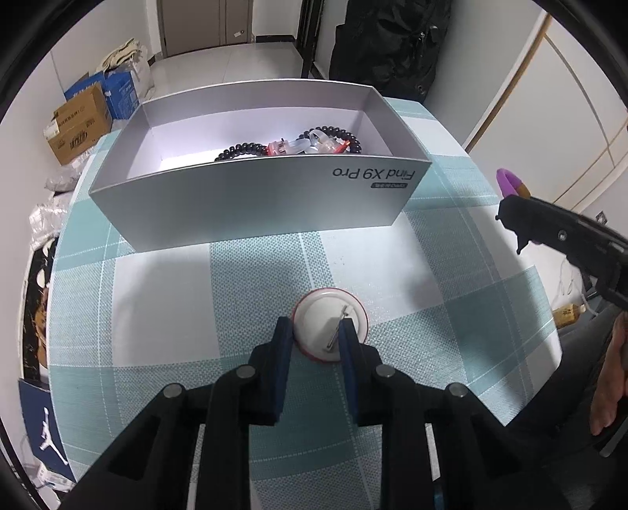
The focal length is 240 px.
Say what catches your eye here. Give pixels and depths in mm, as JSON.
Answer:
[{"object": "grey open box", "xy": [251, 204], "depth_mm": 119}, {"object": "round white pin badge", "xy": [320, 318], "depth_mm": 127}]

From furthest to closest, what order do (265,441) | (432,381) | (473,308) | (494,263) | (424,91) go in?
(424,91)
(494,263)
(473,308)
(432,381)
(265,441)

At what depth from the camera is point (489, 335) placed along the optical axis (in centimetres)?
13.7

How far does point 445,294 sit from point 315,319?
0.092 metres

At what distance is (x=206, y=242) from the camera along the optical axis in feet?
0.461

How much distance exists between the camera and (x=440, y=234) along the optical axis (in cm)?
16.8

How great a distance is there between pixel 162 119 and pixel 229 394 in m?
0.190

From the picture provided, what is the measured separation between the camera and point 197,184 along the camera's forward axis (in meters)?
0.096

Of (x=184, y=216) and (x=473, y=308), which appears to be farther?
(x=473, y=308)

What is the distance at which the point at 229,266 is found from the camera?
137 millimetres

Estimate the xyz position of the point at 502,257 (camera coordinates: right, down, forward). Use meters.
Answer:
(0.170, -0.009, 0.169)

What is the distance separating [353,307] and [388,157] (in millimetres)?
82

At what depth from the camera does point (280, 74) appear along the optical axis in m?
1.089

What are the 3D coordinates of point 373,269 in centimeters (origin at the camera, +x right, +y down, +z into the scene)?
(3.7, 0.2, 14.8)

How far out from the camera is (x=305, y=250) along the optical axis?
14.8 cm

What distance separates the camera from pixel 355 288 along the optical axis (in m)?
0.141

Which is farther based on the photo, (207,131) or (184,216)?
(207,131)

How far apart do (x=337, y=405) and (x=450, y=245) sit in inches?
5.49
